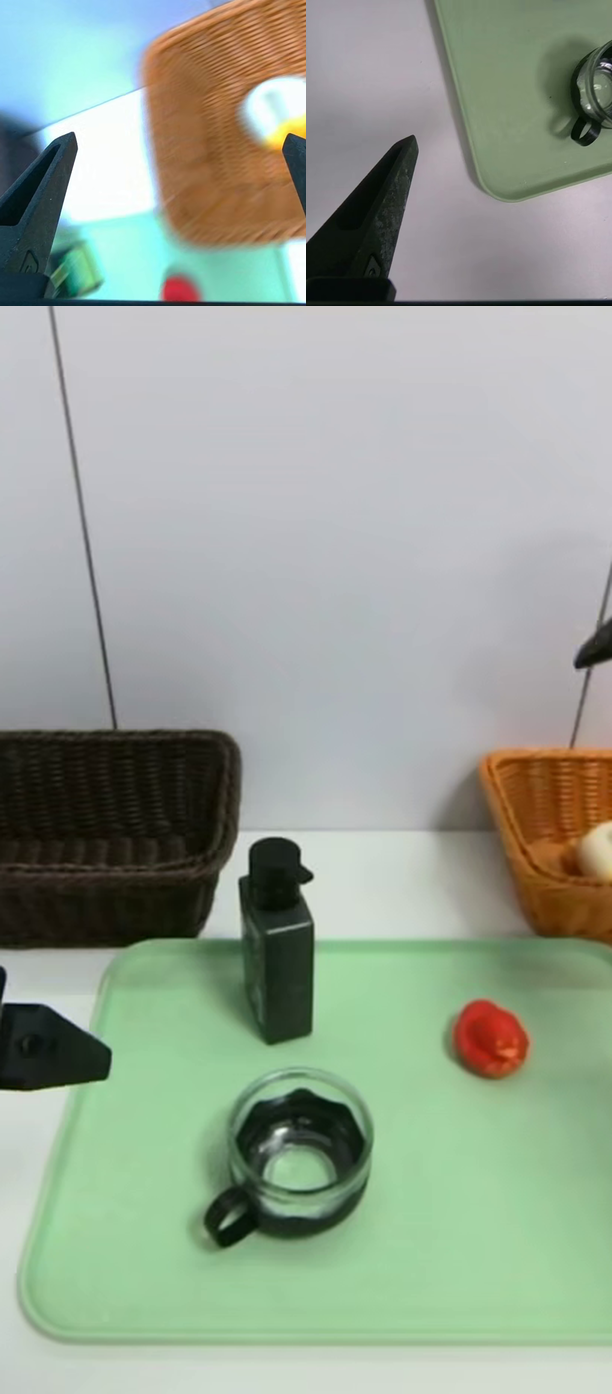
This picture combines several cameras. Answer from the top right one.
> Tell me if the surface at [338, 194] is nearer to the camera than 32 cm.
Yes.
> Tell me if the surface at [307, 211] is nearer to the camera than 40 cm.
Yes.
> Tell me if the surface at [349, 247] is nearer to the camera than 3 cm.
No.
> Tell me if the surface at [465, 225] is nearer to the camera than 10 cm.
No.
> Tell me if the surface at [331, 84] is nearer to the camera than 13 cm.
No.
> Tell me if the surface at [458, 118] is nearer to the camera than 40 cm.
Yes.
